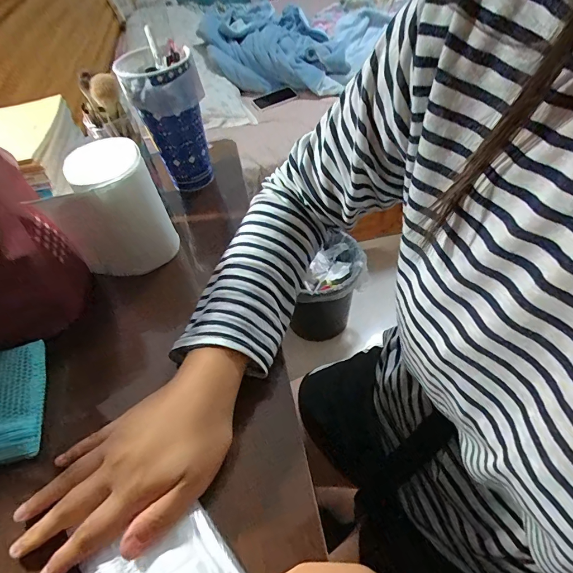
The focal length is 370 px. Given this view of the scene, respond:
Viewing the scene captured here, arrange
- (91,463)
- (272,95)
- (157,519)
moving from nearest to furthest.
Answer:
(157,519), (91,463), (272,95)

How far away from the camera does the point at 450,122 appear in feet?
0.71

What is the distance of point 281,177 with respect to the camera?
1.248 feet

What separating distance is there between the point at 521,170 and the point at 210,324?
241 millimetres

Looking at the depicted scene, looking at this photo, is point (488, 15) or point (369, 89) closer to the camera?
point (488, 15)

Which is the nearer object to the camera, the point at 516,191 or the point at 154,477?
the point at 516,191

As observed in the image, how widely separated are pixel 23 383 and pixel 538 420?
15.60 inches

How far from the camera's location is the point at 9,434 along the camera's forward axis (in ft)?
0.99

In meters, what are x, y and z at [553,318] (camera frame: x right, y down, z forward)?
(0.134, 0.016, 0.184)

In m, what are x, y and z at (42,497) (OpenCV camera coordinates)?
(-0.182, 0.158, 0.274)

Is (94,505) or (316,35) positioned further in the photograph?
(316,35)

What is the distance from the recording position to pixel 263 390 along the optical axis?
0.35 m

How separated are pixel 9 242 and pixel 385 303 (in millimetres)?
1104

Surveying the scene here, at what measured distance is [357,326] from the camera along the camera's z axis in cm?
123.6

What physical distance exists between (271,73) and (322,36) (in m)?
0.35

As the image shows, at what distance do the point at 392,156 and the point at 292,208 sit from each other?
11.5 cm

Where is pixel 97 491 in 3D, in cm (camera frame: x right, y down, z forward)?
(-13.4, 14.6, 26.0)

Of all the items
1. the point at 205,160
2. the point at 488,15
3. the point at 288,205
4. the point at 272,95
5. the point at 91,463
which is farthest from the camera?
the point at 272,95

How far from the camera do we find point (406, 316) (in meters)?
0.29

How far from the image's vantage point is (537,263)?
0.18 m

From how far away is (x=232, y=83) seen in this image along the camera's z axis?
1.37m

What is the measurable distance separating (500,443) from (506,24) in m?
0.23

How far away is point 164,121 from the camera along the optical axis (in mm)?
439
